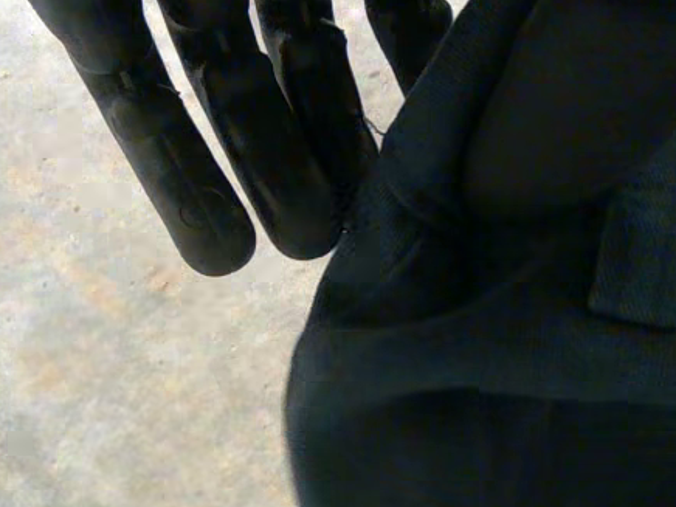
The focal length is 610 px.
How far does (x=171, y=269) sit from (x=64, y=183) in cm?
14.0

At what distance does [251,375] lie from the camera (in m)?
0.651

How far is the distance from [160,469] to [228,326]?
161 millimetres

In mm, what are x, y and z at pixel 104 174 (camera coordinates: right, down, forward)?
(-243, -82, 655)

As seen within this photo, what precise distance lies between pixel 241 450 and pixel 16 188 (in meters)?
0.356

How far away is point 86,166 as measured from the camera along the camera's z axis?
65.4cm

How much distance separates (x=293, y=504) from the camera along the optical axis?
0.645m

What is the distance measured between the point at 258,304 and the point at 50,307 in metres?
0.209

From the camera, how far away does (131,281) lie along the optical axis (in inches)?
25.53

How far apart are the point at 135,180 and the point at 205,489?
0.331 m

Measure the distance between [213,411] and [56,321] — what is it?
0.184 metres

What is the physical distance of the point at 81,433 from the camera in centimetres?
63.3

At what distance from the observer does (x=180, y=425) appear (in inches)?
25.24

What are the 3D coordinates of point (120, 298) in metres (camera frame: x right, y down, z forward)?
(-0.225, 0.047, 0.646)

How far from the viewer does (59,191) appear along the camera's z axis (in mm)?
650

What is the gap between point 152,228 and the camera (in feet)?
2.150

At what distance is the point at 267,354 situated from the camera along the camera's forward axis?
0.655 m

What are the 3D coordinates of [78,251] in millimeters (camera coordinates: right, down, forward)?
(-267, -1, 646)
